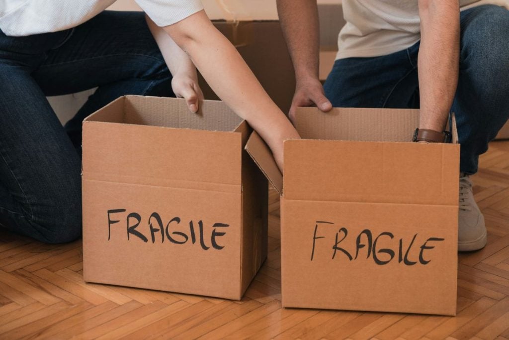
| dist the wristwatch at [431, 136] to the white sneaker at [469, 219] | 1.1ft |
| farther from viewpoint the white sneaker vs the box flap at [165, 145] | The white sneaker |
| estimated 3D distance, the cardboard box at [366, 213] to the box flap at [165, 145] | 1.4ft |
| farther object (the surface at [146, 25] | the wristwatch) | The surface at [146, 25] |
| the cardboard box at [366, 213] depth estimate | 6.1ft |
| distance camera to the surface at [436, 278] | 6.2ft |
